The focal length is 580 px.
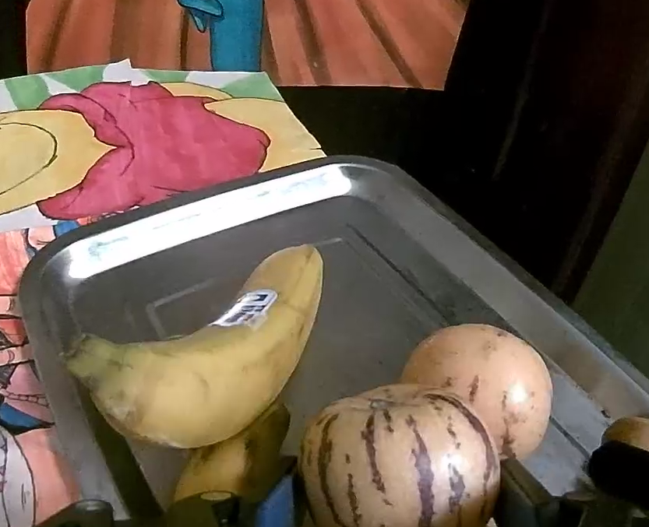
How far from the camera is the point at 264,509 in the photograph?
0.100m

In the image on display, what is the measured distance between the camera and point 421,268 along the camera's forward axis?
0.271 metres

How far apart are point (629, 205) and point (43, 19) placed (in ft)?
2.578

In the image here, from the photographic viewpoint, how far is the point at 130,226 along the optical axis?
0.264 metres

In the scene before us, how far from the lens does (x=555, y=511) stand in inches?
3.66

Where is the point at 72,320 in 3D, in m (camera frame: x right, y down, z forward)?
(-0.106, 0.021, 0.225)

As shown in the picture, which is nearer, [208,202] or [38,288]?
[38,288]

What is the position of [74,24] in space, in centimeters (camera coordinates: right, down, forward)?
(-30.7, -29.4, 61.4)

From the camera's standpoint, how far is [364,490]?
0.370 ft

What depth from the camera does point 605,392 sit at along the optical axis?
8.27 inches

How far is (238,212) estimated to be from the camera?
0.289 metres

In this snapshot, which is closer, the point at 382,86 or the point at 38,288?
the point at 38,288

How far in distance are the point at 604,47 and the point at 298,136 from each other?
53.5 cm

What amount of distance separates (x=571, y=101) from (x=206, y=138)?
604mm

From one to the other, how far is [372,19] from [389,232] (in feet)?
1.830

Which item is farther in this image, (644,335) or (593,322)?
(593,322)

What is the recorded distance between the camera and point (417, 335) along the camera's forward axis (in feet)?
0.777

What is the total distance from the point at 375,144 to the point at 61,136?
1.896ft

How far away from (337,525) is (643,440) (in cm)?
11.5

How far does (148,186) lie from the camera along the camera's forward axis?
32.9 centimetres

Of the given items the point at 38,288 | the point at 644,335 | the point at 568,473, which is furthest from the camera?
the point at 644,335

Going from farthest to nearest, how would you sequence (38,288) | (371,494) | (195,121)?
1. (195,121)
2. (38,288)
3. (371,494)

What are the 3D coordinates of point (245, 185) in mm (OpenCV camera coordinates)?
(-41, -40, 293)
